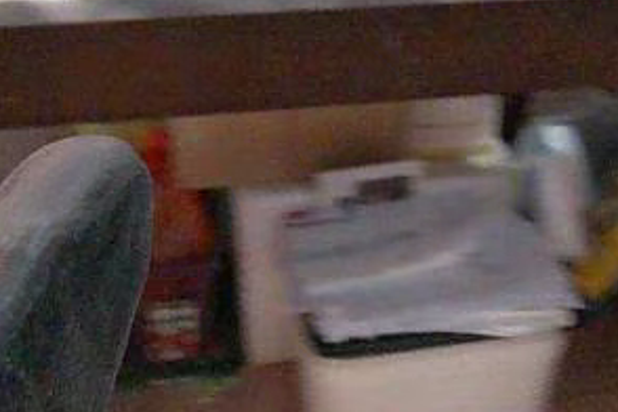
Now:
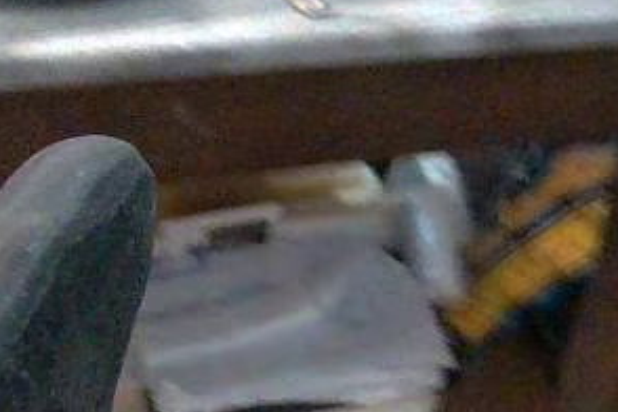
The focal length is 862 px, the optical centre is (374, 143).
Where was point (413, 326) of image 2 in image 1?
[540, 273]
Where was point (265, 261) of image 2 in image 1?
[408, 213]
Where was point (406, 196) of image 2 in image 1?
[533, 162]
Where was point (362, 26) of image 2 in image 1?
out of view
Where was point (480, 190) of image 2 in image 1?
[600, 160]
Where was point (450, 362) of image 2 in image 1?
[578, 304]
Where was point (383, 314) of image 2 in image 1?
[515, 262]
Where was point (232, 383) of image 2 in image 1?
[383, 313]
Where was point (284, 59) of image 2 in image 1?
out of view
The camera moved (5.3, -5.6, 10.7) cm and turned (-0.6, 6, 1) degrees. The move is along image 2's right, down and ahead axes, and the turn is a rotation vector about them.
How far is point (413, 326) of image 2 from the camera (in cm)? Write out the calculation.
Same point in image 1: (540, 273)
Lens distortion: small
Without the rotation = (540, 273) rotated by (0.6, -6, -1) degrees = (450, 260)
Parallax in y = 260 - 326 = -66 px
Pixels from centre = 260 - 143 = 117 px
Depth = (focal length * move down - pixels from centre * move ahead) / parallax = (862 * (-5.6) - 117 * 10.7) / (-66) = (-4827.2 - 1251.9) / (-66) = -6079.1 / (-66) = 92.1 cm
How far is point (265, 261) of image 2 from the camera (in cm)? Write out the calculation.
Same point in image 1: (408, 213)
Lens distortion: small
Without the rotation = (408, 213) rotated by (0.6, -6, -1) degrees = (319, 204)
Parallax in y = 204 - 261 = -57 px
Pixels from centre = 204 - 143 = 61 px
Depth = (focal length * move down - pixels from centre * move ahead) / parallax = (862 * (-5.6) - 61 * 10.7) / (-57) = (-4827.2 - 652.7) / (-57) = -5479.9 / (-57) = 96.1 cm
